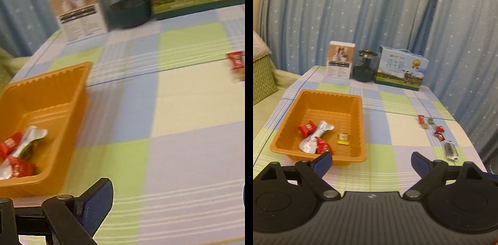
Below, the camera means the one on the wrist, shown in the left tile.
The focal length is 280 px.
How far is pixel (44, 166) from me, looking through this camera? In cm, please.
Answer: 44
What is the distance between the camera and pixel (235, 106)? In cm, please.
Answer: 39
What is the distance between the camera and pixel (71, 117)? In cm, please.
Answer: 41
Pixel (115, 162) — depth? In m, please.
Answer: 0.40
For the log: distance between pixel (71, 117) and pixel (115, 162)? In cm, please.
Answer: 9
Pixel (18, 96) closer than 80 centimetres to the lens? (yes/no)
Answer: Yes.
